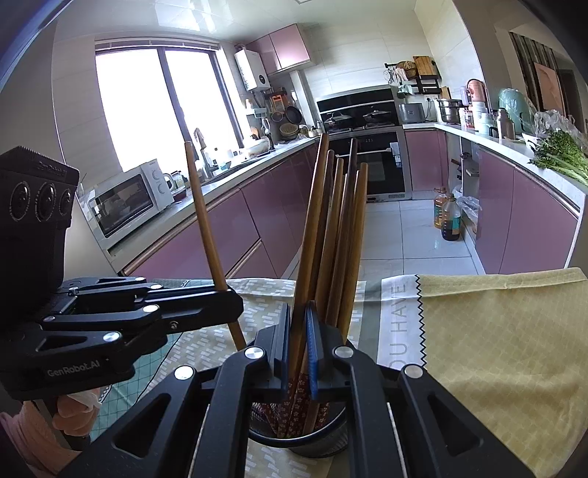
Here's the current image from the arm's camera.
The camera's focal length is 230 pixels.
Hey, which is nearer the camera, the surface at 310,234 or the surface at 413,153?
the surface at 310,234
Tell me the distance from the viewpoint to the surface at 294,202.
roughly 5 ft
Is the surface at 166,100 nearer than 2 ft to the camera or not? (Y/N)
N
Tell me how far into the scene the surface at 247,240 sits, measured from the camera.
roughly 4 ft
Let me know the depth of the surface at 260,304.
roughly 1 ft
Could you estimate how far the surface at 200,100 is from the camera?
roughly 5 ft
